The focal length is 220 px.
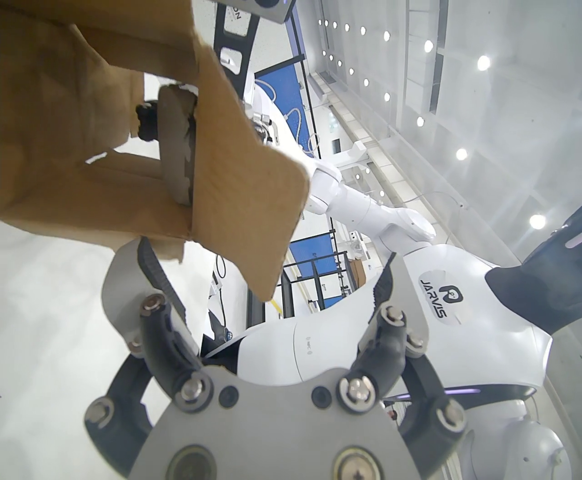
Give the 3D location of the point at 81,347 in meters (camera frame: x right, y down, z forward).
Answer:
(-0.214, 0.113, 0.221)

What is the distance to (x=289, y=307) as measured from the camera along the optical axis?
2070 millimetres

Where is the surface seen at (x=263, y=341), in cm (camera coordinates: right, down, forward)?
(-3.7, 25.4, 56.0)

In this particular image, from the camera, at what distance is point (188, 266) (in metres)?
0.466

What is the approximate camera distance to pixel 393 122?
195.42 inches

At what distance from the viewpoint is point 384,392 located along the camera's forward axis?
0.198ft

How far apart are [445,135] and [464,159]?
0.586 m

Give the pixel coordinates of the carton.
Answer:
[91,113]

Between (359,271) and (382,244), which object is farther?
(359,271)

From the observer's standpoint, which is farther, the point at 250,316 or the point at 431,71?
the point at 431,71

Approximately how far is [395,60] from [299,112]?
3163 millimetres

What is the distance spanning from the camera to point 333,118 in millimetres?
5613

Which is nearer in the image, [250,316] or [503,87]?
[250,316]

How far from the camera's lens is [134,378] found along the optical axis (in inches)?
2.96

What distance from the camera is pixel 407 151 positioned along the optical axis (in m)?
4.714

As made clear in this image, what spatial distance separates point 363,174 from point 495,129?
297.5cm

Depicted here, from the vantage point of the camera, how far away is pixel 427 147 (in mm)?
4284

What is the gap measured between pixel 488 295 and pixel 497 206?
4380 mm
